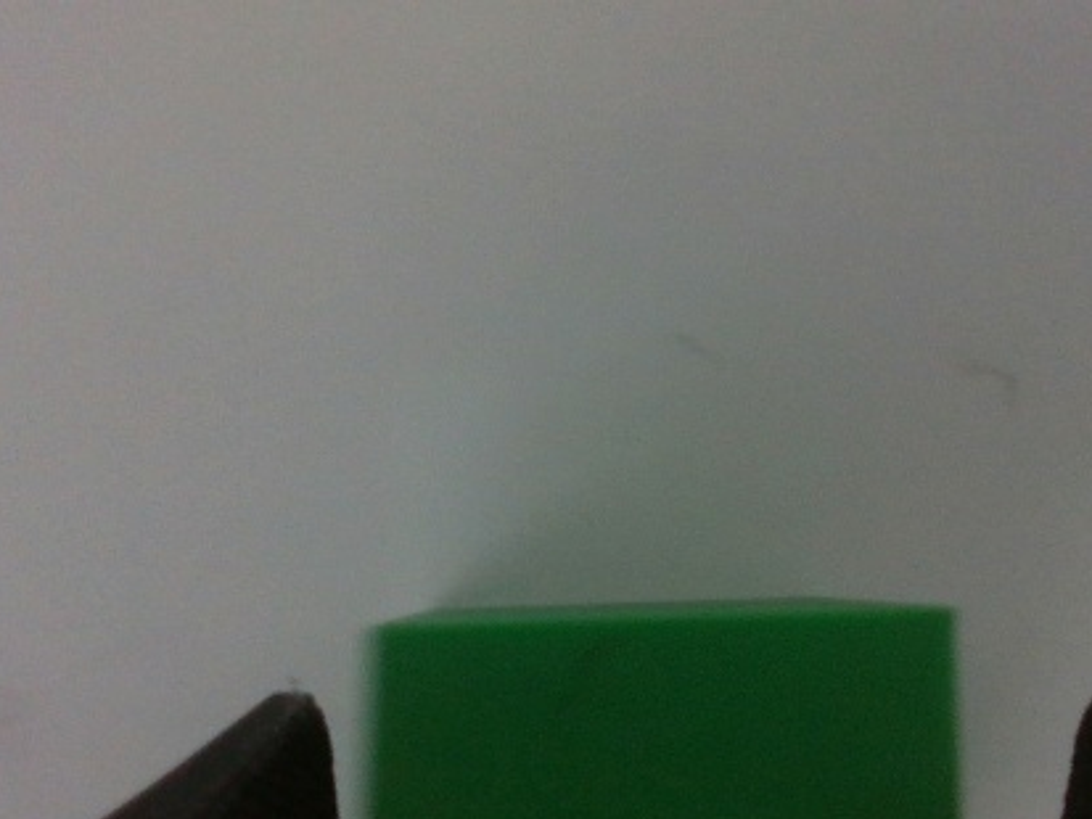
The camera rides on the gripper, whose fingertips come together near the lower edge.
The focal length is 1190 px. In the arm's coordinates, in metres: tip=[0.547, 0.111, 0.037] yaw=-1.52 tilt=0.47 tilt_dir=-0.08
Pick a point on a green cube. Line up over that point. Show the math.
Green cube: at (664, 775)
Where the gripper would land: (699, 791)
Offset right in the image ≈ -0.005 m
Offset up in the image ≈ 0.003 m
Image right, in the arm's axes = (cos(yaw), sin(yaw)) = (cos(-1.52), sin(-1.52)) = (0.051, -0.999)
Image up, in the arm's axes = (-sin(yaw), cos(yaw)) = (0.999, 0.051)
Move = offset right × image right + offset up × image up = -0.005 × (0.051, -0.999) + 0.003 × (0.999, 0.051) = (0.003, 0.005) m
Goal = tip + move = (0.547, 0.111) + (0.003, 0.005) = (0.550, 0.116) m
Distance to move = √(0.003² + 0.005²) = 0.006 m
Lined up already (within 0.02 m)? 0.006 < 0.02, so yes
